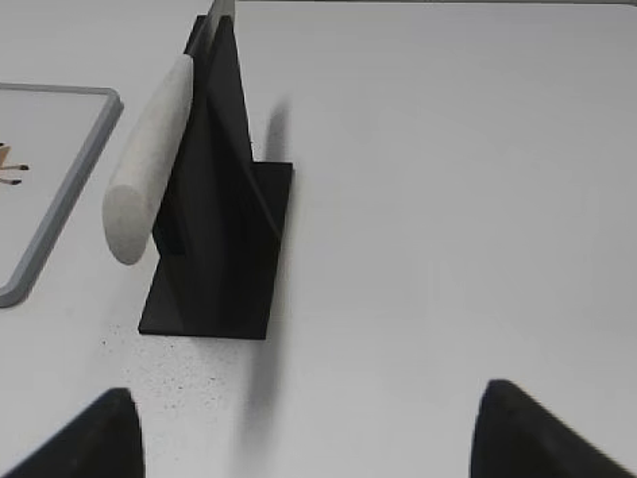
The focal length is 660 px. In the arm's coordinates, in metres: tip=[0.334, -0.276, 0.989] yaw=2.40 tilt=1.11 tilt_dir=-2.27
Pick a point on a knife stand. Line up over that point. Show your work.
Knife stand: at (220, 216)
Going straight down, the gripper lands: below the picture
Offset right in the picture ≈ -0.061 m
Offset up in the picture ≈ 0.230 m
Picture right, in the arm's axes = (cos(yaw), sin(yaw)) = (cos(2.40), sin(2.40)) = (-0.737, 0.675)
Picture up, in the arm's axes = (-sin(yaw), cos(yaw)) = (-0.675, -0.737)
Move = offset right × picture right + offset up × picture up = -0.061 × (-0.737, 0.675) + 0.230 × (-0.675, -0.737) = (-0.110, -0.211) m
New position = tip + move = (0.334, -0.276) + (-0.110, -0.211) = (0.224, -0.487) m
Distance to move = √((-0.110)² + (-0.211)²) = 0.238 m
Lined up before moving (within 0.02 m)? 0.238 ≥ 0.02, so no
